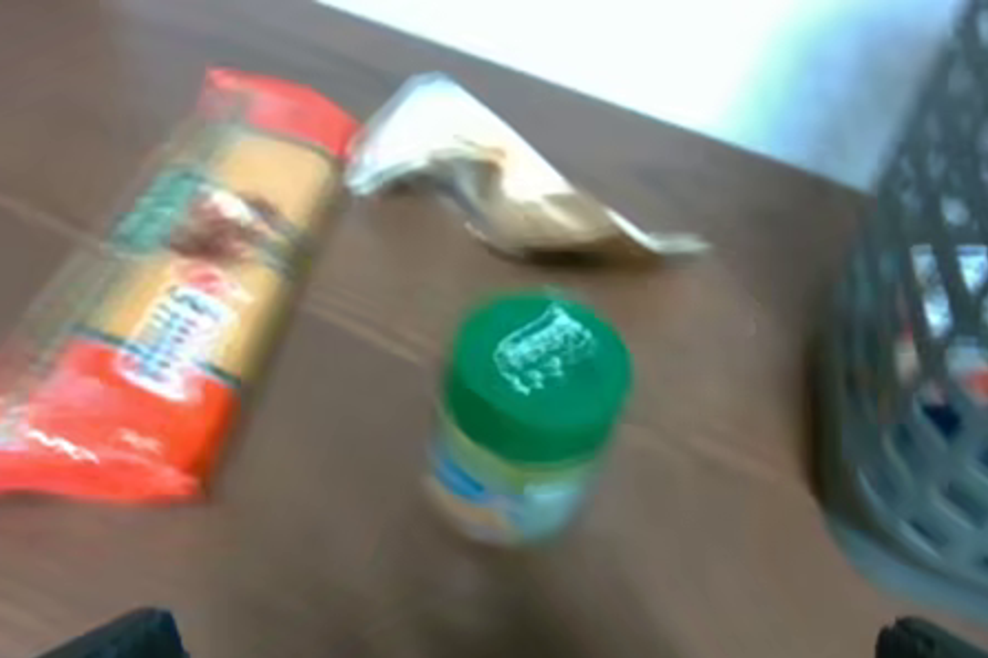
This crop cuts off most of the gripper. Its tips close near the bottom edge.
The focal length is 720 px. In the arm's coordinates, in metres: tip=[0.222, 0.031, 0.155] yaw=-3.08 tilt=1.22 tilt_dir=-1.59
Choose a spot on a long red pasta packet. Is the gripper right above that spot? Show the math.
Long red pasta packet: pixel (93, 416)
Where the gripper would land: below the picture
Gap right in the picture ≈ -0.132 m
Gap up in the picture ≈ 0.131 m
Picture right, in the arm's axes = (cos(yaw), sin(yaw)) = (cos(-3.08), sin(-3.08)) = (-0.998, -0.062)
Picture up, in the arm's axes = (-sin(yaw), cos(yaw)) = (0.062, -0.998)
Move = gap right × picture right + gap up × picture up = -0.132 × (-0.998, -0.062) + 0.131 × (0.062, -0.998) = (0.140, -0.123) m
Goal = tip + move = (0.222, 0.031) + (0.140, -0.123) = (0.362, -0.092) m
Length of the move = √(0.140² + (-0.123)²) = 0.186 m
Lined up (within 0.02 m)? 0.186 ≥ 0.02, so no
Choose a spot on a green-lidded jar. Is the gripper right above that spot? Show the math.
Green-lidded jar: pixel (540, 363)
Where the gripper would land: below the picture
Gap right in the picture ≈ 0.021 m
Gap up in the picture ≈ 0.138 m
Picture right, in the arm's axes = (cos(yaw), sin(yaw)) = (cos(-3.08), sin(-3.08)) = (-0.998, -0.062)
Picture up, in the arm's axes = (-sin(yaw), cos(yaw)) = (0.062, -0.998)
Move = gap right × picture right + gap up × picture up = 0.021 × (-0.998, -0.062) + 0.138 × (0.062, -0.998) = (-0.012, -0.139) m
Goal = tip + move = (0.222, 0.031) + (-0.012, -0.139) = (0.210, -0.108) m
Length of the move = √((-0.012)² + (-0.139)²) = 0.140 m
Lined up (within 0.02 m)? 0.140 ≥ 0.02, so no
